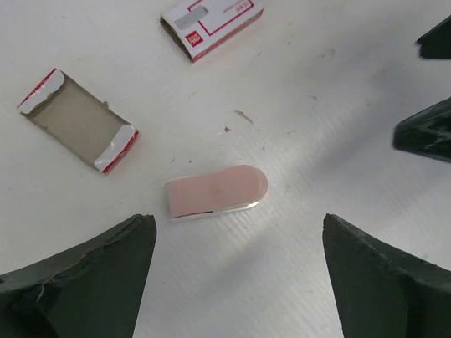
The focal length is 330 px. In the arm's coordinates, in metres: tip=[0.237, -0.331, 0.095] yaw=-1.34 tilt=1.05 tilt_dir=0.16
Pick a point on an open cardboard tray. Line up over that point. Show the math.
Open cardboard tray: at (77, 120)
Where the gripper would land: (223, 227)
Gap right in the image ≈ -0.104 m
Gap up in the image ≈ 0.073 m
Image right, in the arm's axes = (cos(yaw), sin(yaw)) = (cos(-1.34), sin(-1.34)) = (0.229, -0.973)
Image up, in the arm's axes = (-sin(yaw), cos(yaw)) = (0.973, 0.229)
Move = gap right × image right + gap up × image up = -0.104 × (0.229, -0.973) + 0.073 × (0.973, 0.229) = (0.047, 0.118) m
New position = tip + move = (0.237, -0.331) + (0.047, 0.118) = (0.284, -0.213) m
Distance to move = √(0.047² + 0.118²) = 0.127 m
Already lined up (within 0.02 m)? 0.127 ≥ 0.02, so no
